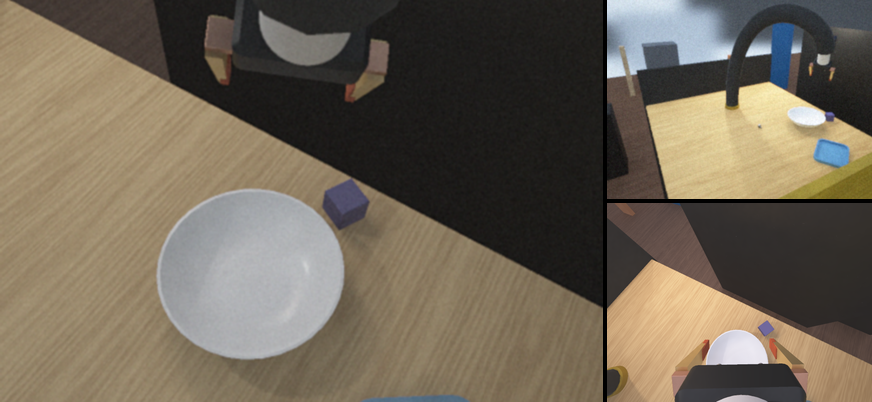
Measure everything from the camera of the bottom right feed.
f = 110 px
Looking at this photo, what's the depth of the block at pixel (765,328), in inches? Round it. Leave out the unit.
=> 14
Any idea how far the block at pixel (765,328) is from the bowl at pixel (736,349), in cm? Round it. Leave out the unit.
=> 12
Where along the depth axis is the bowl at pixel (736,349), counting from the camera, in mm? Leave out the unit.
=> 380
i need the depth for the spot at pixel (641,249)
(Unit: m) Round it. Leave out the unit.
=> 0.50
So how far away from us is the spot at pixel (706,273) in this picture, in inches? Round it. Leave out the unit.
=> 64
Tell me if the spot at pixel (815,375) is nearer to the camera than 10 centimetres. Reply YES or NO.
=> NO.
